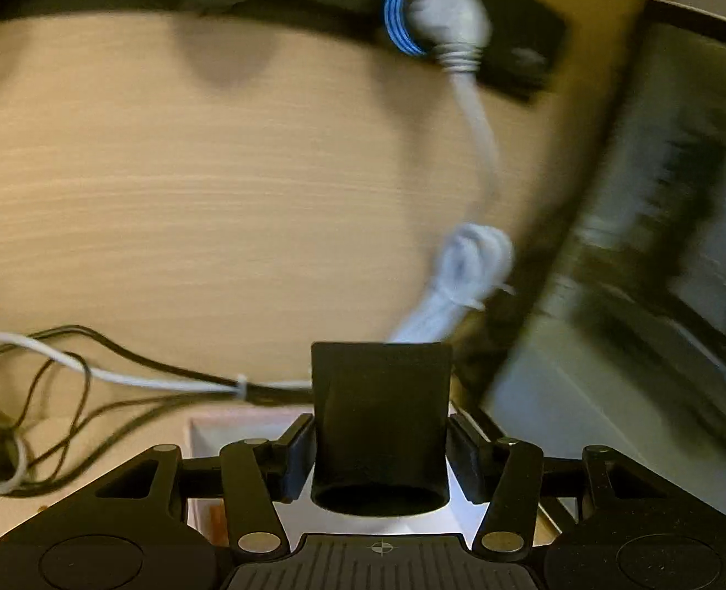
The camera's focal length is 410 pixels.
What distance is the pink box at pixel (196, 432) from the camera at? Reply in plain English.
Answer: From where the picture was taken, the pink box at pixel (196, 432) is about 24.0 centimetres away.
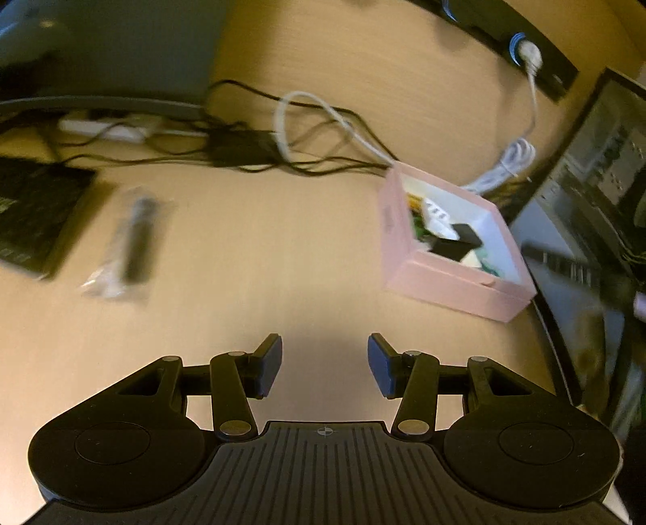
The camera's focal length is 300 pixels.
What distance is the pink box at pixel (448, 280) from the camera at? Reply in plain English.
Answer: From where the picture was taken, the pink box at pixel (448, 280) is about 30.6 centimetres away.
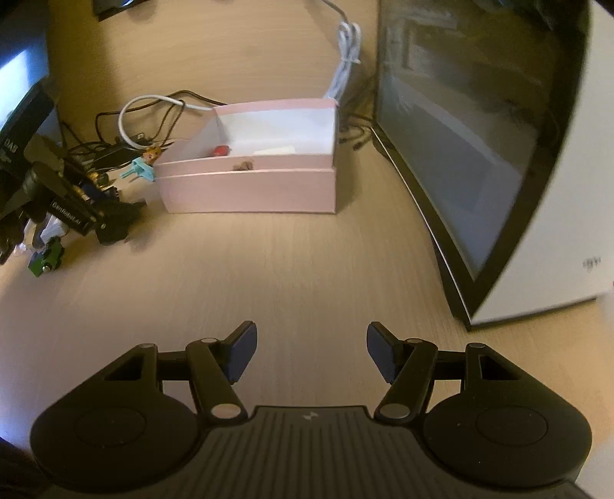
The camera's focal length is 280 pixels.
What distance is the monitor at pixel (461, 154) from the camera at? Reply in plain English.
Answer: From where the picture was taken, the monitor at pixel (461, 154) is about 17.5 centimetres away.
